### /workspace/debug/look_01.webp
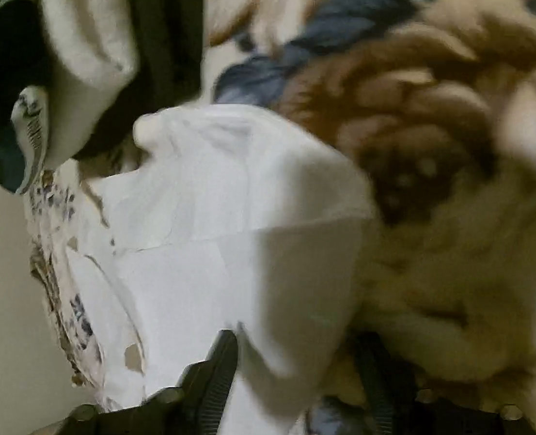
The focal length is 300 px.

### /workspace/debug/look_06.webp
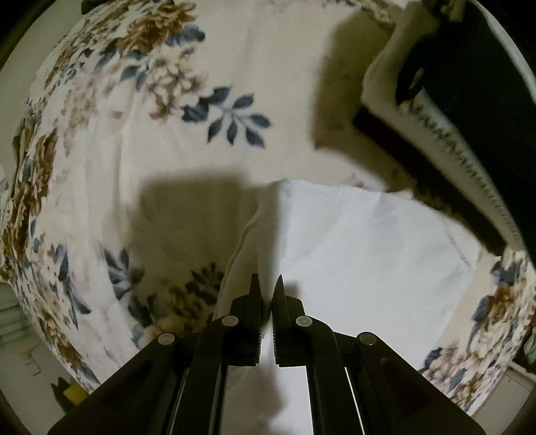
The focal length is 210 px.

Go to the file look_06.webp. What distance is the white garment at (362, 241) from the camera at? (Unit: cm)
It's about 15.6 centimeters away.
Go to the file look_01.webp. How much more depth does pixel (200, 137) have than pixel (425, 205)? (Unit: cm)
Just about 6.4 centimeters.
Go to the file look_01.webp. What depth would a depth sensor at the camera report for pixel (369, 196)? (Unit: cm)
Estimated at 10.6 centimeters.
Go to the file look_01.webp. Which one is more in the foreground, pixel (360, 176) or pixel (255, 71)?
Pretty sure it's pixel (360, 176).
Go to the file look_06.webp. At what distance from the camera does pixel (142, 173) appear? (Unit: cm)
It's 17.9 centimeters away.
